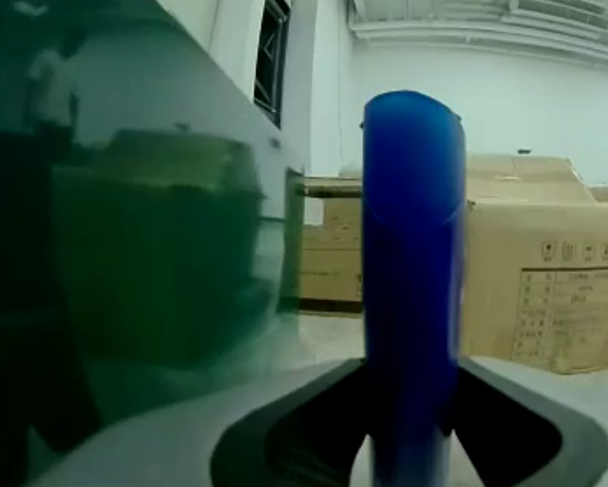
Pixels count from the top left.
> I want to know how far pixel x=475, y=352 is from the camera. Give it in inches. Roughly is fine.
About 20 in.
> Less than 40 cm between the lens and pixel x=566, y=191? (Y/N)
N.
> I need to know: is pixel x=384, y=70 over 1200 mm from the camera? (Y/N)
Y.
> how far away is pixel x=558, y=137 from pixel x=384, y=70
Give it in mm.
About 2384 mm.
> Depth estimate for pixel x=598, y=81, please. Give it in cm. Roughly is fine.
About 164 cm.
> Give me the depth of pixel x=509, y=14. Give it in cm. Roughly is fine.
About 166 cm.
